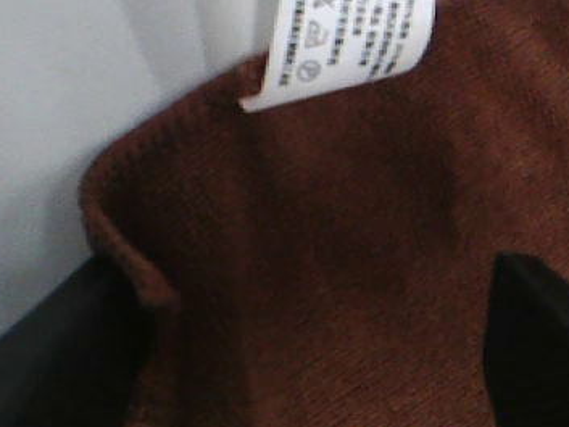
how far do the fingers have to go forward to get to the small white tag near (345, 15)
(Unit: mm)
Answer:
8
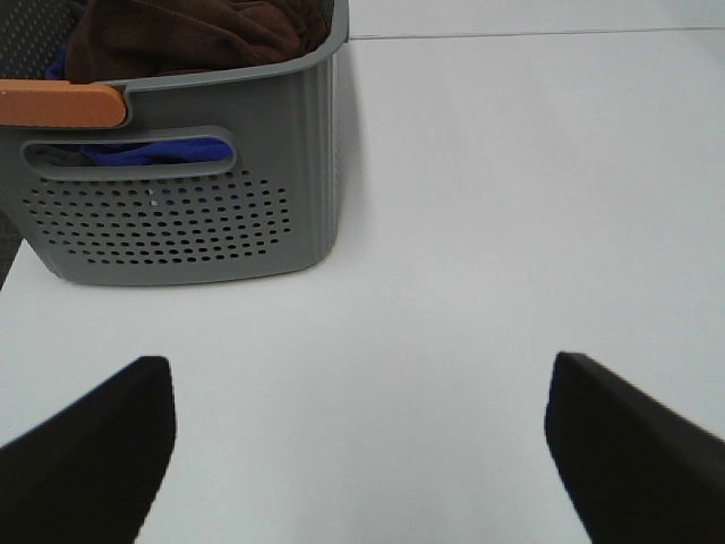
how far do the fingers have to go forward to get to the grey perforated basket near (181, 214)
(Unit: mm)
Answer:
258
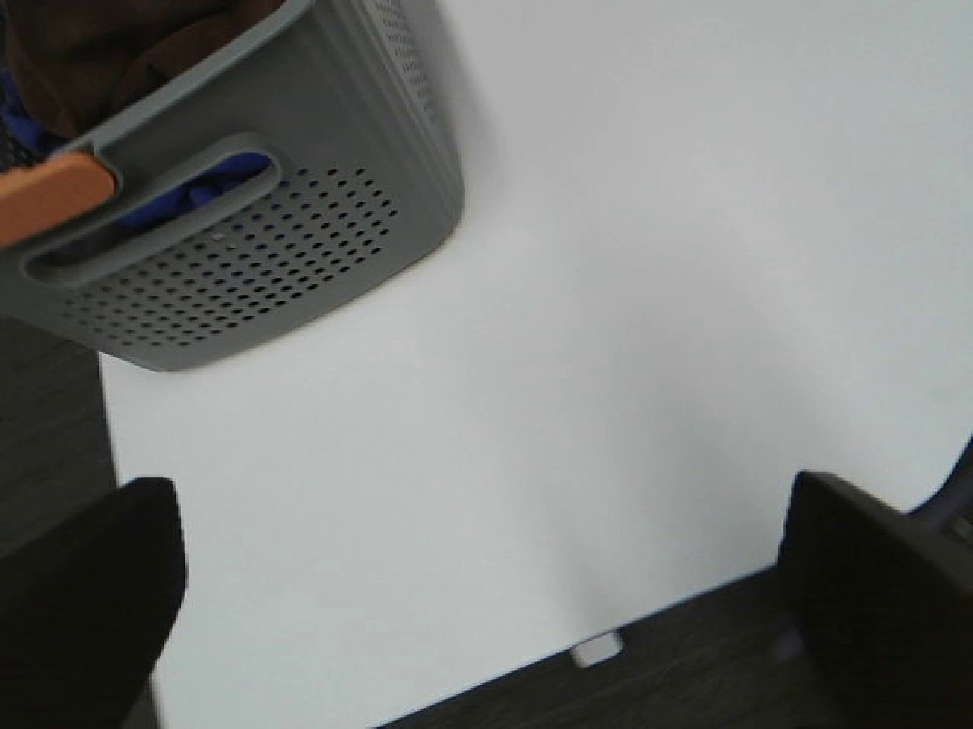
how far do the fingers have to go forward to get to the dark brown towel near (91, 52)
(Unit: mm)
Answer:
343
